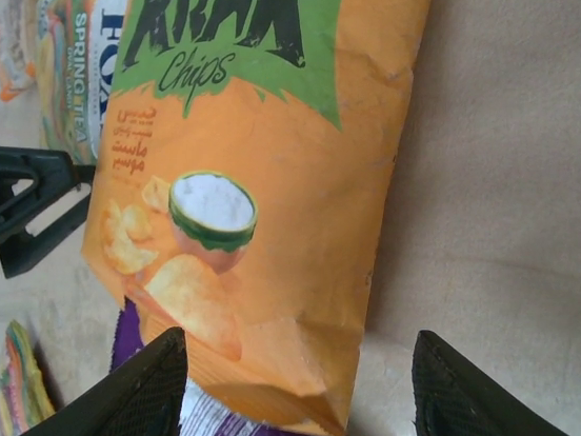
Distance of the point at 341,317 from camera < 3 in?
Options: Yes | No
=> No
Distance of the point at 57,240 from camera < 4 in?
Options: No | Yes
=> No
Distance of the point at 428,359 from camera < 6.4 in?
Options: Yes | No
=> Yes
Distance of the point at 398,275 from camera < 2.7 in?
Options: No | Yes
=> No
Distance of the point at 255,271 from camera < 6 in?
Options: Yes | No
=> Yes
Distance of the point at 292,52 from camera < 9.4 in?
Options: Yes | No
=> Yes
